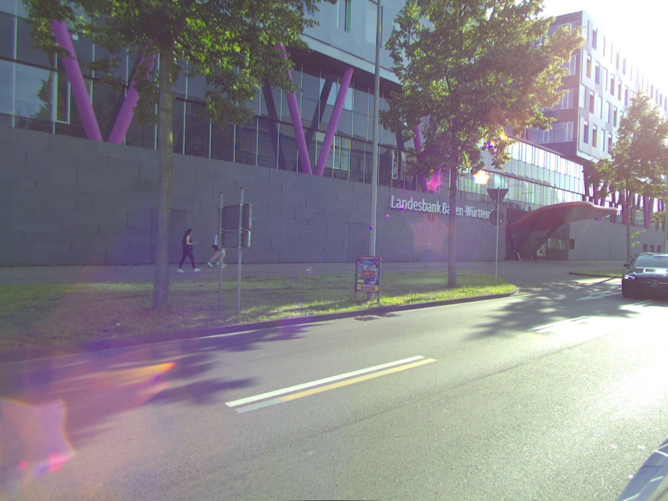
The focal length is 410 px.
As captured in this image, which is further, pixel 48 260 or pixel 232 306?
pixel 48 260

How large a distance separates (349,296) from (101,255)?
461 inches

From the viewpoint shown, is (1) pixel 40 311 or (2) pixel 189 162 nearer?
(1) pixel 40 311

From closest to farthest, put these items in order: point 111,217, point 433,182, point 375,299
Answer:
point 375,299 → point 111,217 → point 433,182

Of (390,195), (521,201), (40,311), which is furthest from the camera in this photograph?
(521,201)

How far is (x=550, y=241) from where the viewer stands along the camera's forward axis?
155 feet

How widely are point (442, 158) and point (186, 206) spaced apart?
38.6 ft

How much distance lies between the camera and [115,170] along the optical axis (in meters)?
17.2

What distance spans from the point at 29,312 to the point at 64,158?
10.5 m

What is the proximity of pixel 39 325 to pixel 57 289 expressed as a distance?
423 centimetres

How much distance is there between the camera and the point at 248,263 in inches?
812

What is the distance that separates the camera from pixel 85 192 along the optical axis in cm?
1657

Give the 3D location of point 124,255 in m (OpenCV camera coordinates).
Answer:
(-8.87, 0.19, 17.55)

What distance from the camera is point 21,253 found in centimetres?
1536

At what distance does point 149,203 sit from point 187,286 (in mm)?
7657

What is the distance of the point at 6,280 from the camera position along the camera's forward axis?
11846 millimetres

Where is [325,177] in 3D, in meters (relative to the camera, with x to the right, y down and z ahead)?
(-0.50, -4.12, 24.16)

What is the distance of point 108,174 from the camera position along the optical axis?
17.1m

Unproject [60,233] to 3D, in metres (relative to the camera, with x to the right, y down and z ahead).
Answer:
(-10.62, -0.65, 16.10)

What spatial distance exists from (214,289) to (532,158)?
39763 mm

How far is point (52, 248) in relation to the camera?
52.4 ft

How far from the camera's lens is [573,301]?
11833 mm

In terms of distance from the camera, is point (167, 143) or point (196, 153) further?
point (196, 153)
